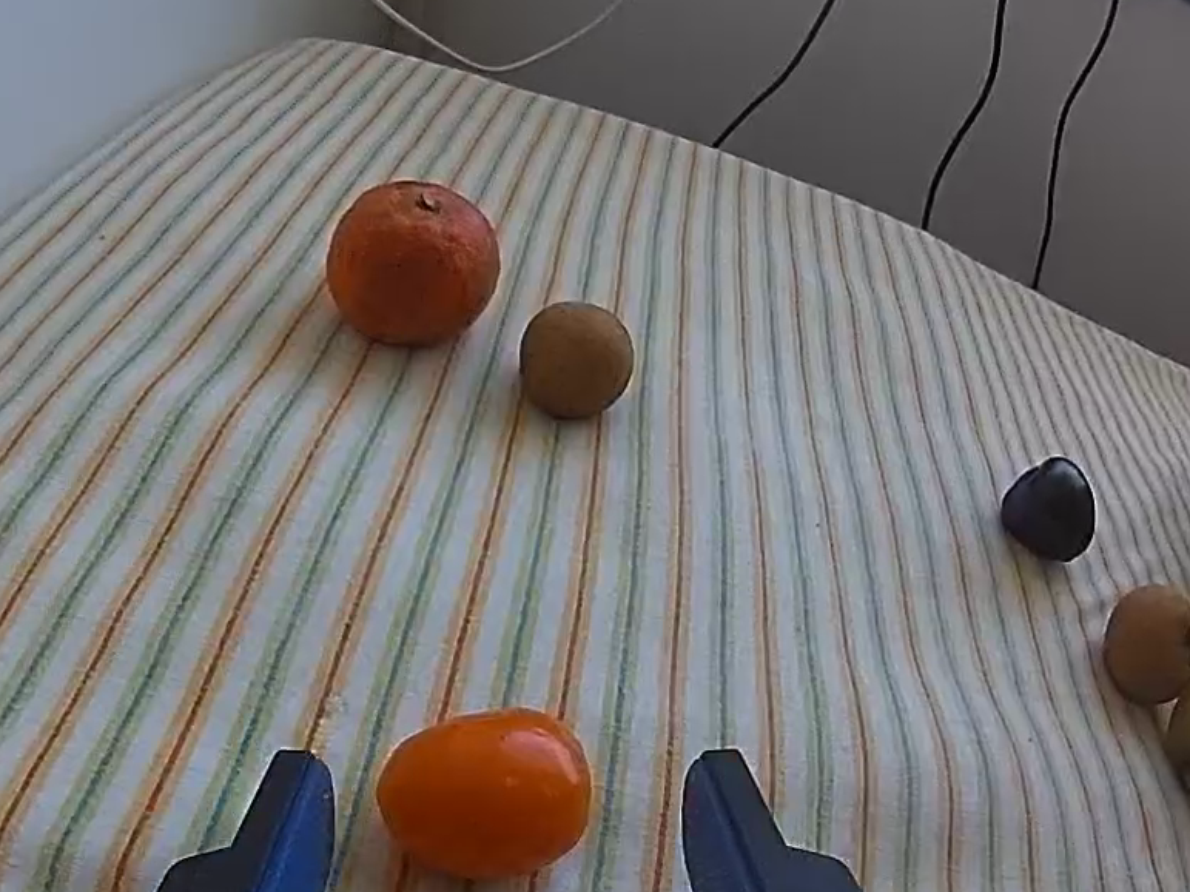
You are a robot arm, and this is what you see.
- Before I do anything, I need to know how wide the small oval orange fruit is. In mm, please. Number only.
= 29
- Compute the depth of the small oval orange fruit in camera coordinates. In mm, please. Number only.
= 119
